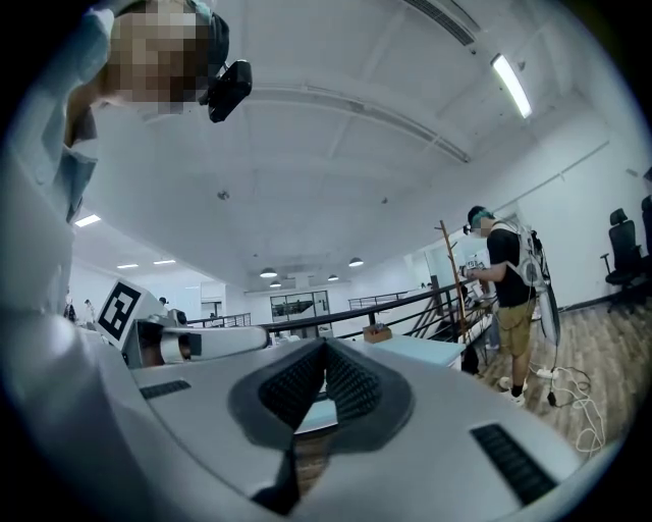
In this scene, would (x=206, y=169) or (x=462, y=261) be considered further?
(x=462, y=261)

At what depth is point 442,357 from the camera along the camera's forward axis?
62.3cm

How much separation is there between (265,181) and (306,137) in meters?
1.279

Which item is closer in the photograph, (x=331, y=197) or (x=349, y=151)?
(x=349, y=151)

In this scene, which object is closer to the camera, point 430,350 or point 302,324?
point 430,350

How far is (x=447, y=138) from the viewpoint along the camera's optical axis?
1828 mm

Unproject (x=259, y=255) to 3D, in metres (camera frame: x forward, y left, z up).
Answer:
(5.728, 2.670, 0.206)

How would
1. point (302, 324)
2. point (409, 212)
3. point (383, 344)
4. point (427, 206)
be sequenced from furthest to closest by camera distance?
point (409, 212)
point (427, 206)
point (302, 324)
point (383, 344)

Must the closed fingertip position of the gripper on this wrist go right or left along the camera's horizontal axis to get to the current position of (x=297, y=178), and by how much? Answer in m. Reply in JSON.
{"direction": "left", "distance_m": 0.607}

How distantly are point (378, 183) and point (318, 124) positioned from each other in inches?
79.17

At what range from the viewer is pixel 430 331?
3.144m

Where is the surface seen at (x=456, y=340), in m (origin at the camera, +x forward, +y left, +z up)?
(1.769, -1.972, -1.209)

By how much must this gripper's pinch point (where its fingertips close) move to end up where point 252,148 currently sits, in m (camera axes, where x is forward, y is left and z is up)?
(1.946, 1.232, 1.906)

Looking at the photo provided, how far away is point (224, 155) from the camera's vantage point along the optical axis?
6.526 ft

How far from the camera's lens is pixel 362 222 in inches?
197.16

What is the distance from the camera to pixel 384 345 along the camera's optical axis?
1.046 meters

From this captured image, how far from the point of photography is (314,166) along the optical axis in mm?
2720

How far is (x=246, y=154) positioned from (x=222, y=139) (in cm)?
47.4

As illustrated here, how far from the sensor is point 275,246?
544.9 cm

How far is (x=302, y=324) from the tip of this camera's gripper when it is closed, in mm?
1269

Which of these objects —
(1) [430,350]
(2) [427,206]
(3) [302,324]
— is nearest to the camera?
(1) [430,350]

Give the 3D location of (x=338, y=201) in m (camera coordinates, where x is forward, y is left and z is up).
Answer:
(3.906, -0.303, 1.573)

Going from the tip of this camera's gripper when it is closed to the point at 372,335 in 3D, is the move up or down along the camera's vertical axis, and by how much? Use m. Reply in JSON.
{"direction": "down", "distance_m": 0.544}

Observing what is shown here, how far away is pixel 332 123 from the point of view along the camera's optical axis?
188.3cm

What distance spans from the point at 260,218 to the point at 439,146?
444.5 cm

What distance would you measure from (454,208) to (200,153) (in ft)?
16.864

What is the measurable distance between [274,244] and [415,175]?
15.623ft
